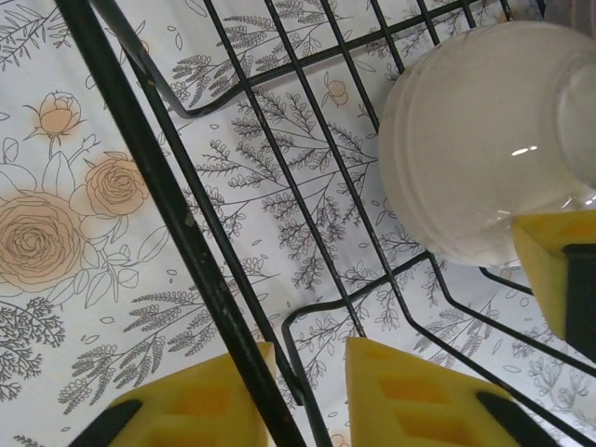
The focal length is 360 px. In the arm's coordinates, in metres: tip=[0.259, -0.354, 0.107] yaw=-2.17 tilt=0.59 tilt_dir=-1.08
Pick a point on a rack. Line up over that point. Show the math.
Rack: at (79, 16)
Going straight down, the gripper lands at: (254, 304)
Offset right in the image ≈ -0.047 m
Offset up in the image ≈ 0.066 m
Image right, in the arm's axes = (cos(yaw), sin(yaw)) = (cos(-2.17), sin(-2.17)) = (-0.564, -0.826)
Image up, in the arm's axes = (-sin(yaw), cos(yaw)) = (0.826, -0.564)
Move = offset right · image right + offset up · image up = -0.047 · (-0.564, -0.826) + 0.066 · (0.826, -0.564) = (0.081, 0.002) m
New position = tip + move = (0.259, -0.354) + (0.081, 0.002) = (0.340, -0.352) m
Length of the move = √(0.081² + 0.002²) = 0.081 m
Lined up before moving (within 0.02 m)? 0.081 ≥ 0.02, so no
